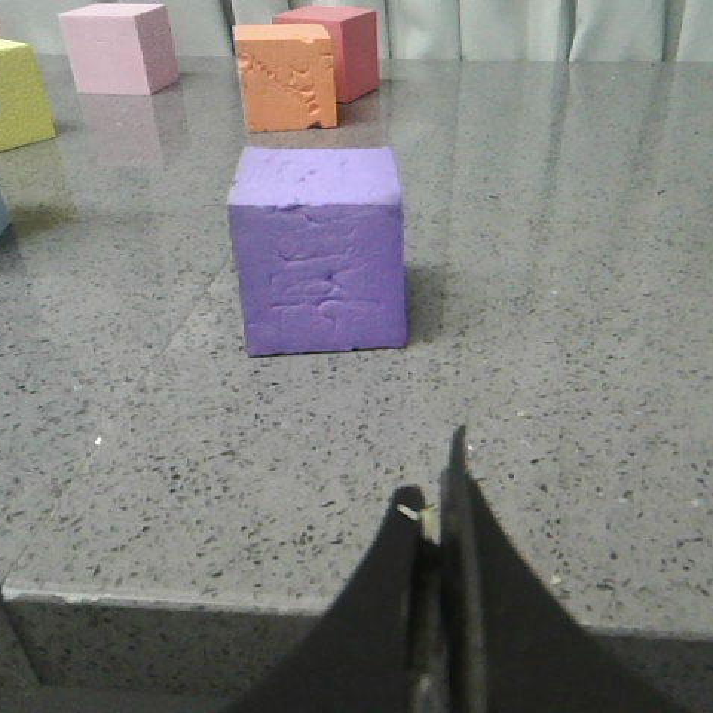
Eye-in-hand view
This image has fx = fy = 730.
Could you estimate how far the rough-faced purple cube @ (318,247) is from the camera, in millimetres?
Around 250 millimetres.
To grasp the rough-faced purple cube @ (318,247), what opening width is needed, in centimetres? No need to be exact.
Around 6 centimetres.
